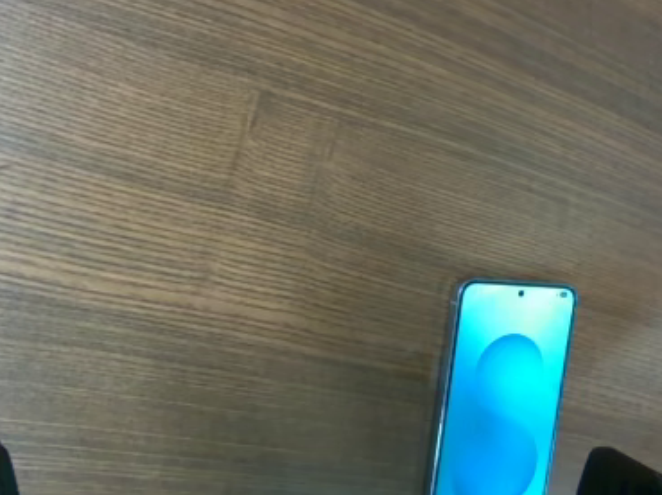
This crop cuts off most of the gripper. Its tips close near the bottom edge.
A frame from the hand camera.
### Work out how far left or right the phone at (513, 316) is from the claw.
A: 4.0 inches to the left
B: 4.0 inches to the right
B

### Estimate how much forward motion is left before the fingertips draw even with the phone at (513, 316).
A: 6.9 inches
B: 3.9 inches
A

